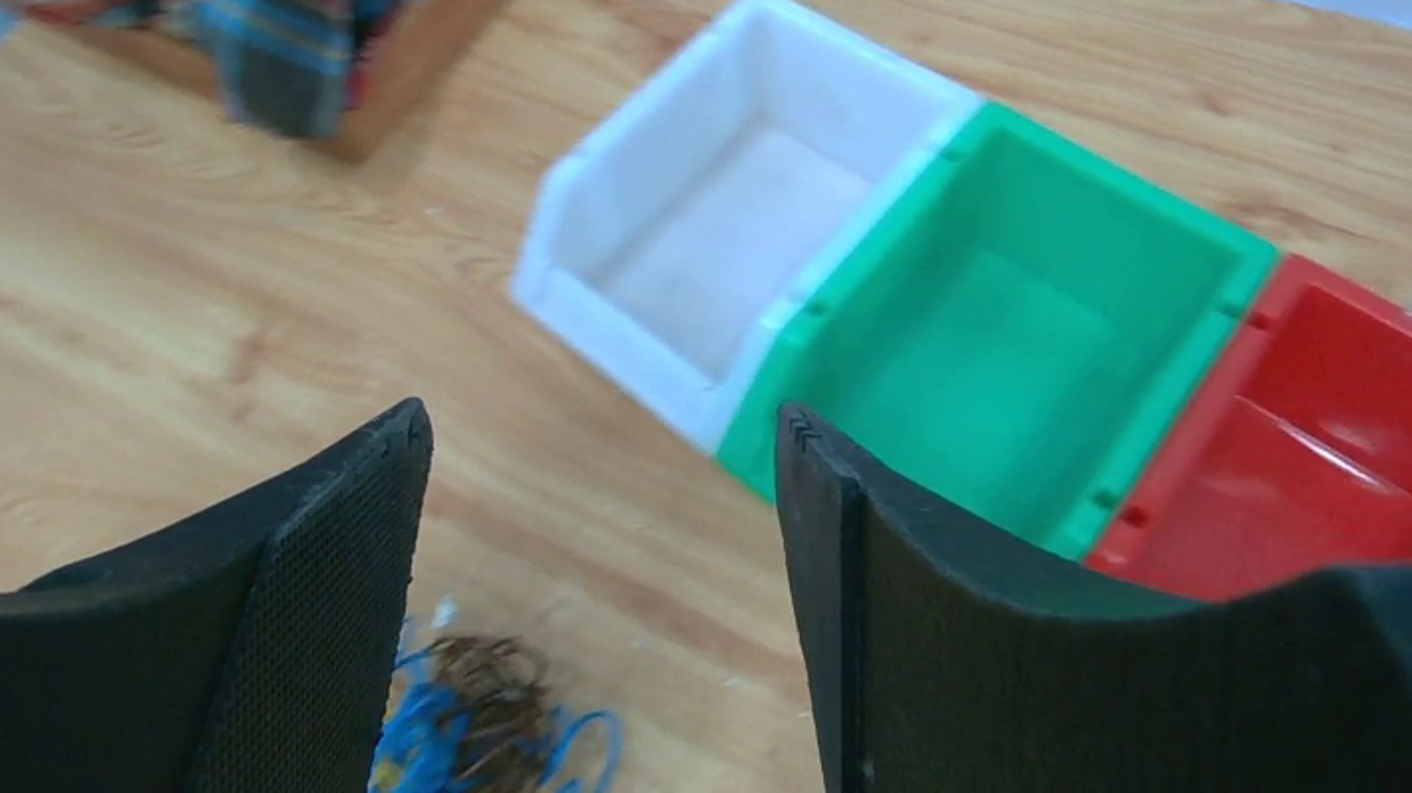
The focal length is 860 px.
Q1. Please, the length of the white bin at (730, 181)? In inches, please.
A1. 7.2

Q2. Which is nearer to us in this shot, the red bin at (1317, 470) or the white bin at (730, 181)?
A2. red bin

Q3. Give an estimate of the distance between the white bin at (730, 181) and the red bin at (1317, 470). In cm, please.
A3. 28.0

